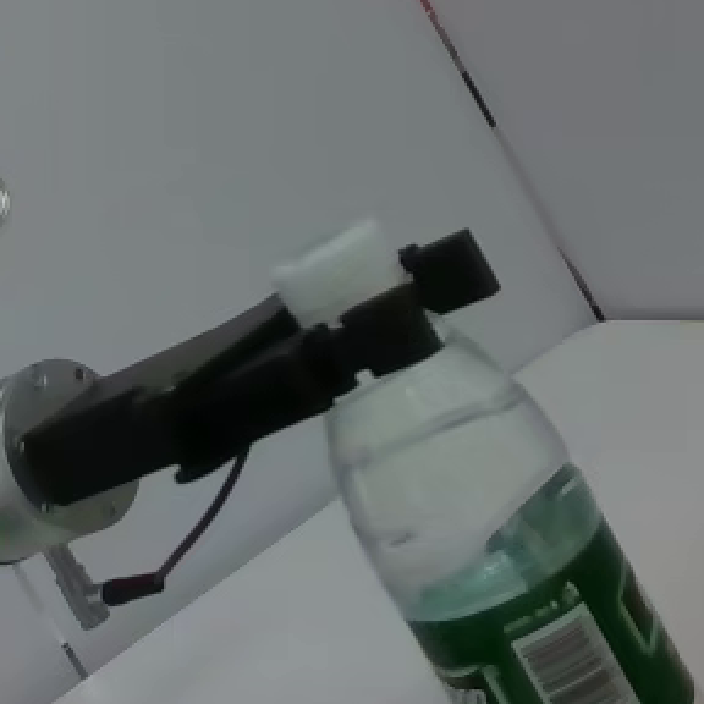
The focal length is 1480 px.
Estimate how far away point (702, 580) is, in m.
0.596
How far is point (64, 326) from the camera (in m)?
0.892
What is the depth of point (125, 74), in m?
0.897
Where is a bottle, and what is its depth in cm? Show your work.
Location: (482, 534)
Endpoints: (430, 661), (621, 552)
Size in the image = √((621 − 430)² + (661 − 552)²) = 220 px
Physical size ≈ 6.2 cm
Distance from the camera = focal length × physical size ÷ size in the image = 1480 × 6.2 ÷ 220 = 41.7 cm
